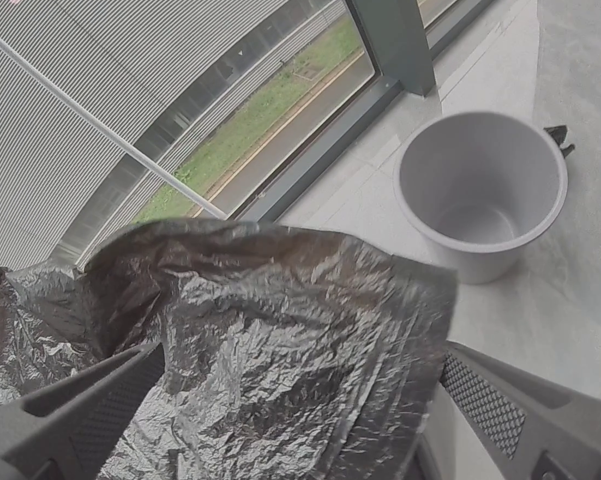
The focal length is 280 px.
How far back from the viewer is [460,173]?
17.72 inches

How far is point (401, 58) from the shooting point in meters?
0.621

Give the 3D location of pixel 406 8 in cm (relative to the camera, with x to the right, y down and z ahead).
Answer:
(24.2, -50.6, 48.3)

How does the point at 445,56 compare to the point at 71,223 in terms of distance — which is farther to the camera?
the point at 445,56

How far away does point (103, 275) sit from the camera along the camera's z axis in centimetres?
12.5

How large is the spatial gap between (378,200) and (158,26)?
0.599 m

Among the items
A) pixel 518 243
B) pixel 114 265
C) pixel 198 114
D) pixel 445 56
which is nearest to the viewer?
pixel 114 265

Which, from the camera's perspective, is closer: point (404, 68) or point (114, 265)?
point (114, 265)

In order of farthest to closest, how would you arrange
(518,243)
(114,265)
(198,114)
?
(198,114)
(518,243)
(114,265)

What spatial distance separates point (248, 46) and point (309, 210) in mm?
423

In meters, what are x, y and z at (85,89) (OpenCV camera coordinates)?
(-0.411, -0.275, 0.404)

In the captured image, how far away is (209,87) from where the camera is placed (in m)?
0.544

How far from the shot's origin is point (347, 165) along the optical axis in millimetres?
726

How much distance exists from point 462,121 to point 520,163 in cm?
11.2

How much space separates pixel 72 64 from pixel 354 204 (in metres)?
0.670

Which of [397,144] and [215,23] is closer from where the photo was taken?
[215,23]

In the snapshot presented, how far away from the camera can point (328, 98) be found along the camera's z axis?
28.48 inches

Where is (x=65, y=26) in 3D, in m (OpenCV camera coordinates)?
(-0.418, -0.362, 0.314)

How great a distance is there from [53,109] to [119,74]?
14.7 centimetres

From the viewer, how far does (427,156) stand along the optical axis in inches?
15.97

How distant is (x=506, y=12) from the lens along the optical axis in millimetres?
657

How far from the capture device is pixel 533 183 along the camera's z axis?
0.343 metres

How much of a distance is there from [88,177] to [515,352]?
2.899 feet
